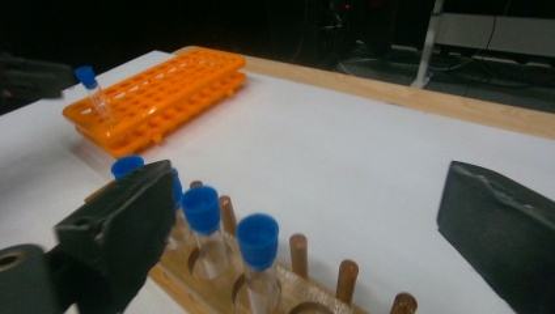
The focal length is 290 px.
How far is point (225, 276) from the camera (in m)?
0.137
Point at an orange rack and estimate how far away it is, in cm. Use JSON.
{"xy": [156, 101], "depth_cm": 37.4}
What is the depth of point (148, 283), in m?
0.228
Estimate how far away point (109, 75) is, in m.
0.580
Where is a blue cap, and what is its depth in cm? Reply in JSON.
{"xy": [257, 232], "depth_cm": 11.0}
